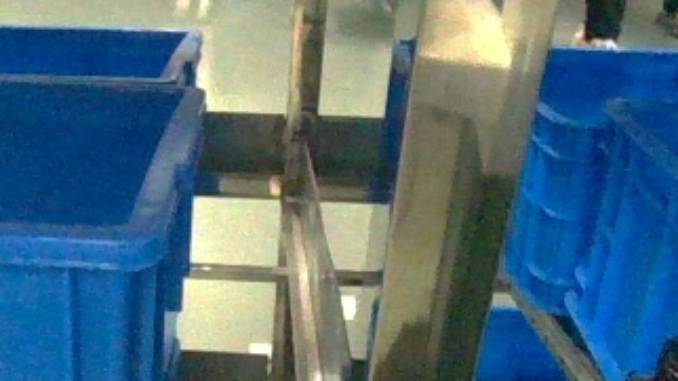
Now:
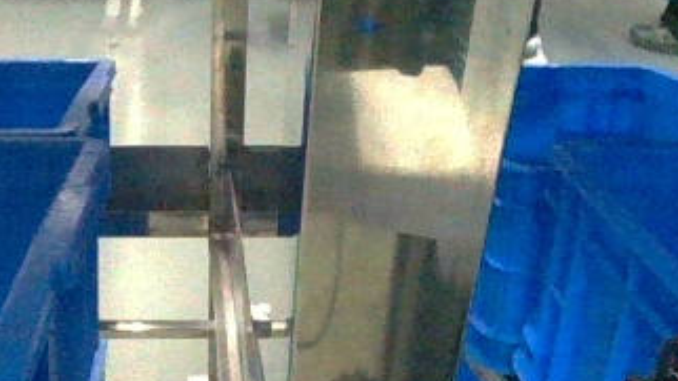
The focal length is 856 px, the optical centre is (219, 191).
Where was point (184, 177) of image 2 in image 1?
[260, 143]
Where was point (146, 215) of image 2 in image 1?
[221, 178]
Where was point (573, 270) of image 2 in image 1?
[623, 210]
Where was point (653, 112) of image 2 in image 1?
out of view
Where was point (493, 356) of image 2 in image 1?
[546, 299]
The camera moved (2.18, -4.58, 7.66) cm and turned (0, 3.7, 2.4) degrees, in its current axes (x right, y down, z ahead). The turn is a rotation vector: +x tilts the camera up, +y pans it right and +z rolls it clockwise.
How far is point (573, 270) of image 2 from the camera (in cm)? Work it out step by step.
Same point in image 1: (623, 210)
Lens distortion: small
With the camera's turn undone = (623, 210) rotated by (0, -3.7, -2.4) degrees = (558, 194)
Parallax in y = 194 - 270 = -76 px
Pixels from centre = 194 - 191 = 3 px
Depth = (focal length * move down - pixels from centre * move ahead) / parallax = (856 * (-4.58) - 3 * 7.66) / (-76) = (-3920.48 - 22.98) / (-76) = -3943.46 / (-76) = 51.9 cm
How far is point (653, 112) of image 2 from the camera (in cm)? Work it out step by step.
Same point in image 1: out of view, so can't triangulate
Estimated depth ≈ 96.4 cm
